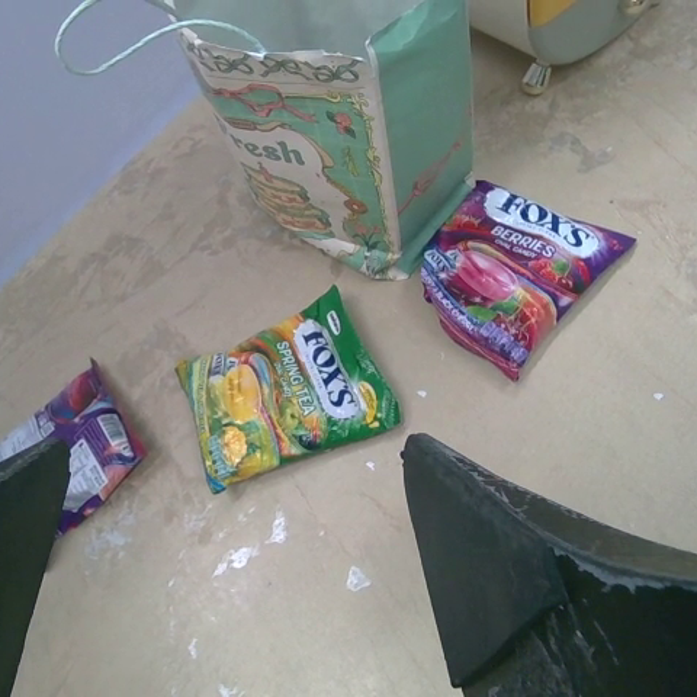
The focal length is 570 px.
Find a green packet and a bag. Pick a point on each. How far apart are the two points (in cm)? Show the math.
Green packet: pixel (298, 391), depth ≈ 45.5 cm
Bag: pixel (343, 108), depth ≈ 33.9 cm
Difference in the image plane ≈ 17.9 cm
Depth difference = 45.5 - 33.9 = 11.6 cm
Total distance = sqrt(difference in the image plane^2 + depth difference^2) = sqrt(17.9^2 + 11.6^2) = 21.3 cm
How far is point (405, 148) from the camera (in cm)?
37.5
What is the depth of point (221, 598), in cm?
43.0
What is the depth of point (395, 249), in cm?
47.0
